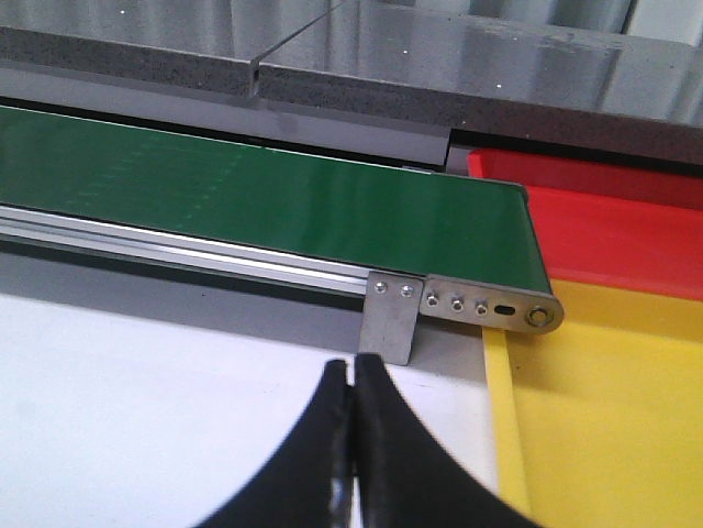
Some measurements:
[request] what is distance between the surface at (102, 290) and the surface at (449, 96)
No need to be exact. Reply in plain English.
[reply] They're about 38 centimetres apart.
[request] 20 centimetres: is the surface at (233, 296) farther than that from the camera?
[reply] Yes
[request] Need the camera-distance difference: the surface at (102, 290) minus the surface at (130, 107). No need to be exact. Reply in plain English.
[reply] Roughly -26 centimetres.
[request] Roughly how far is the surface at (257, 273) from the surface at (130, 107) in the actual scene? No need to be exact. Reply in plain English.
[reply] Straight line: 42 centimetres.
